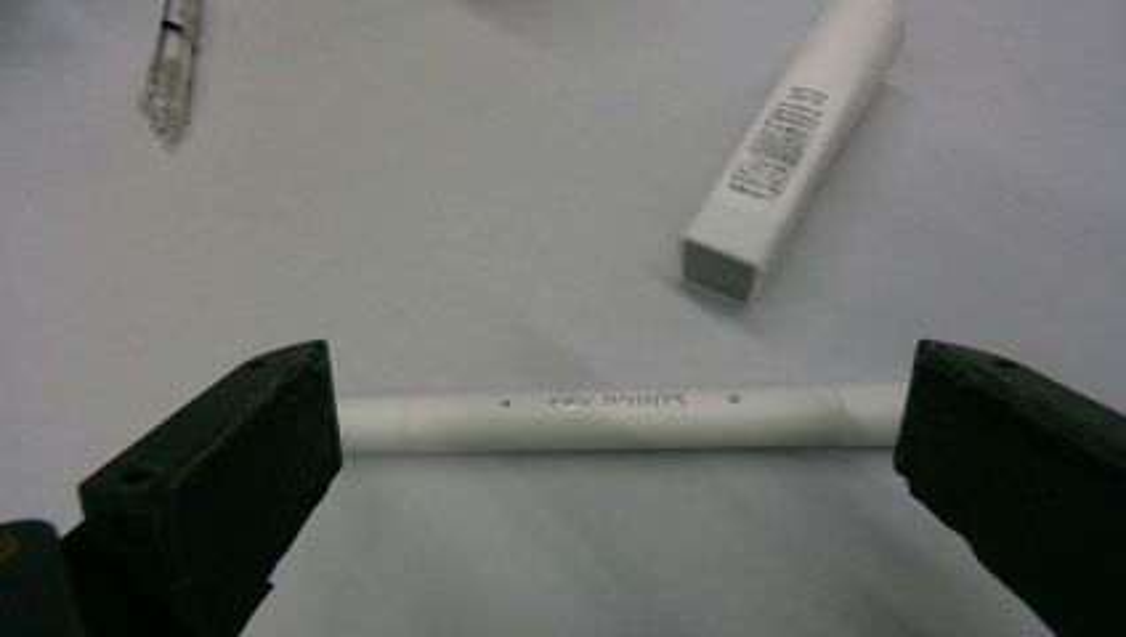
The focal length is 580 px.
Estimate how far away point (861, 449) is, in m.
0.12
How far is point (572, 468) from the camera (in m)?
0.13
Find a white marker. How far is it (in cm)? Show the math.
Pixel: (808, 415)
Opposite edges: (621, 392), (622, 448)
Apparent span = √((622 − 621)² + (448 − 392)²) = 56 px
True span ≈ 1.2 cm
Distance = focal length × true span / apparent span = 580 × 1.2 / 56 = 12.4 cm
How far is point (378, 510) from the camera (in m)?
0.13
